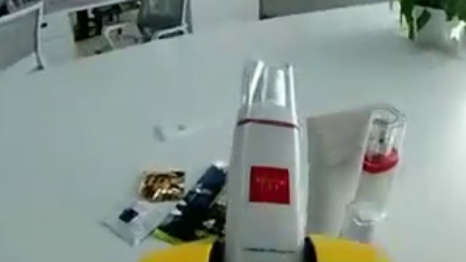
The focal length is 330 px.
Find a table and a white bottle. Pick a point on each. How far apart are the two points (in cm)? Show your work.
Table: pixel (33, 183), depth ≈ 42.3 cm
White bottle: pixel (265, 201), depth ≈ 11.0 cm
Gap in the image plane ≈ 37.8 cm
Depth gap = 42.3 - 11.0 = 31.3 cm
Straight-line distance = √(gap in the image plane² + depth gap²) = √(37.8² + 31.3²) = 49.1 cm
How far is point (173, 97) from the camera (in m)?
0.683
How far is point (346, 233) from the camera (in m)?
0.239
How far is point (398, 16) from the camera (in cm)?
134.5
